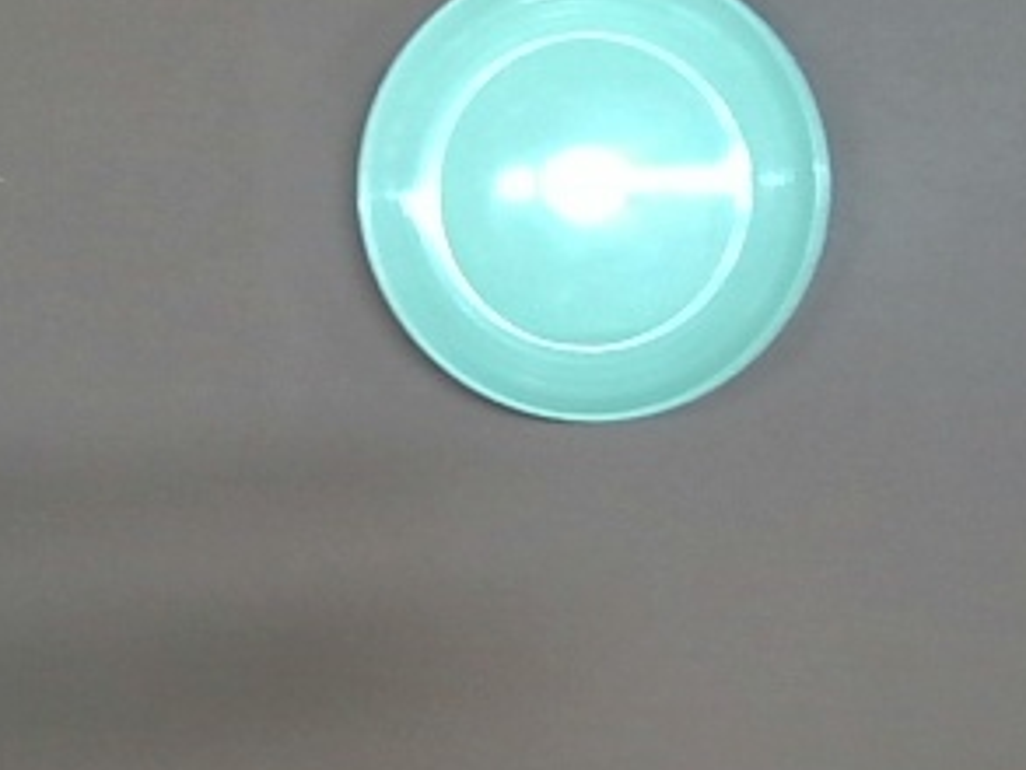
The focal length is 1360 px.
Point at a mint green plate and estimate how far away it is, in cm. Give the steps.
Position in the image: (597, 180)
Edge pixels: (358, 185), (828, 185)
Size in pixels = 828 - 358 = 470 px
Actual size ≈ 20.0 cm
Depth = focal length × actual size / size in pixels = 1360 × 20.0 / 470 = 57.9 cm
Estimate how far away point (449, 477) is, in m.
0.612
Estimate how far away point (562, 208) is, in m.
0.596
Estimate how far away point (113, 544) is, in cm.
61.5
